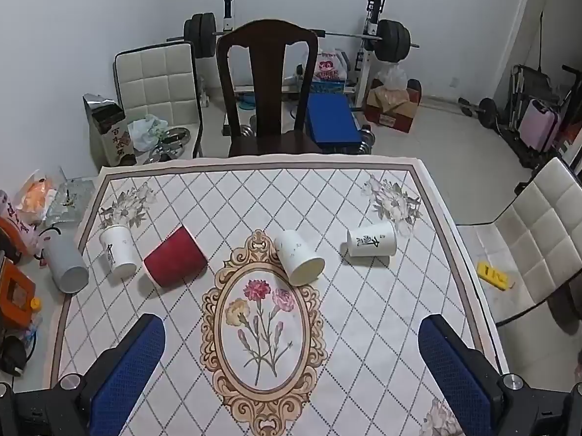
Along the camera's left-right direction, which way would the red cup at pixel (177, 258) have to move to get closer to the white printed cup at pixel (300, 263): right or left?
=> right
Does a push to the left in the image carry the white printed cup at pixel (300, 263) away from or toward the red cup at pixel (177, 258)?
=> toward
